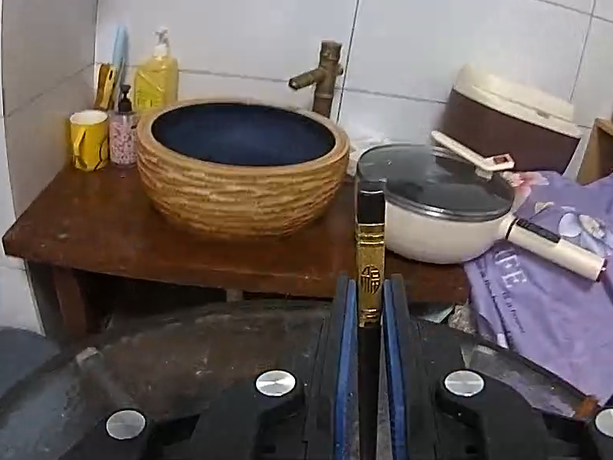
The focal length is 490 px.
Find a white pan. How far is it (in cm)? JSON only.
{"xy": [445, 201], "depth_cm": 77.1}
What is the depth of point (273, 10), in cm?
101.5
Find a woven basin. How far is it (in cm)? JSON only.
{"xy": [229, 169], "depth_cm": 68.8}
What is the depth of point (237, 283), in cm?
70.5
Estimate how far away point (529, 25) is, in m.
1.115
